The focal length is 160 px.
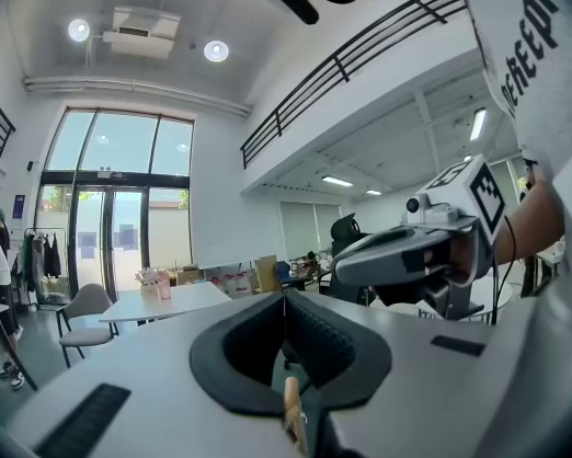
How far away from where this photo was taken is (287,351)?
32.47 inches

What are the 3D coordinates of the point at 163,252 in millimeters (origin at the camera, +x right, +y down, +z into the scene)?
(-2553, 535, 2998)

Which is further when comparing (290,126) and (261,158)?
(261,158)

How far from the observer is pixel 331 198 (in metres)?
6.369

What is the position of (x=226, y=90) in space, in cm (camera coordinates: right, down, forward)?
(-164.6, -379.5, 350.0)

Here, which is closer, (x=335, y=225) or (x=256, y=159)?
(x=335, y=225)

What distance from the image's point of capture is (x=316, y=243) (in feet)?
18.396

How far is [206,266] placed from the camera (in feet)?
9.453

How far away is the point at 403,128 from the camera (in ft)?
7.193

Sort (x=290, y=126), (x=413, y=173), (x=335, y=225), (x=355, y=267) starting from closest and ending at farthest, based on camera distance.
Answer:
1. (x=355, y=267)
2. (x=335, y=225)
3. (x=290, y=126)
4. (x=413, y=173)

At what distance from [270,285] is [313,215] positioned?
2.945m

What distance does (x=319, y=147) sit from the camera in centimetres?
275.4

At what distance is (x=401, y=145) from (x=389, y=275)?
389.9cm

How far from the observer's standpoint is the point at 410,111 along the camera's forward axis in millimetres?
1757

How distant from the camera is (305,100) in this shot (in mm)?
2269

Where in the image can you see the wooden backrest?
(292, 412)

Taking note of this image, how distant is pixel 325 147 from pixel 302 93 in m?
1.037

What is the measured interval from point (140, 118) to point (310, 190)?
17.474 ft
